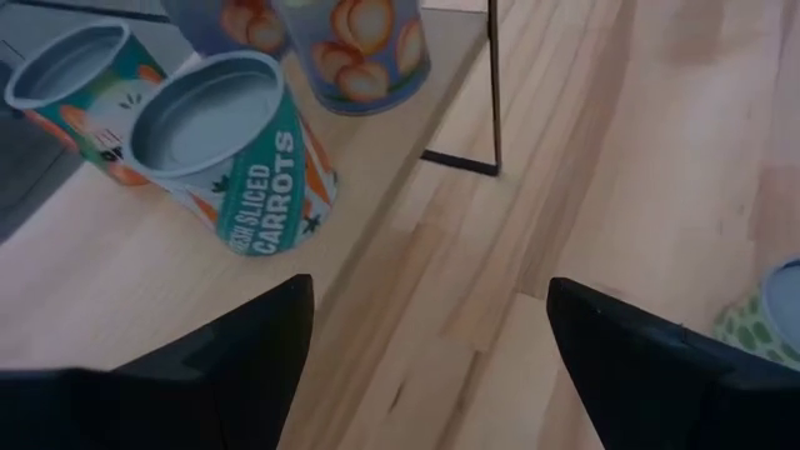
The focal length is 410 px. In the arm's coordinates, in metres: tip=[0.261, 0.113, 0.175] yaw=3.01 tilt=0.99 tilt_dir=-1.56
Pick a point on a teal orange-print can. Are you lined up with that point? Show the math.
Teal orange-print can: at (356, 36)
Where the gripper would land if it went straight down: (485, 424)
Gap right in the image ≈ -0.027 m
Gap up in the image ≈ 0.121 m
Image right, in the arm's axes = (cos(yaw), sin(yaw)) = (cos(3.01), sin(3.01)) = (-0.991, 0.131)
Image up, in the arm's axes = (-sin(yaw), cos(yaw)) = (-0.131, -0.991)
Move = gap right · image right + gap up · image up = -0.027 · (-0.991, 0.131) + 0.121 · (-0.131, -0.991) = (0.011, -0.123) m
New position = tip + move = (0.261, 0.113) + (0.011, -0.123) = (0.272, -0.010) m
Distance to move = √(0.011² + (-0.123)²) = 0.123 m
Lined up (within 0.02 m)? 0.123 ≥ 0.02, so no
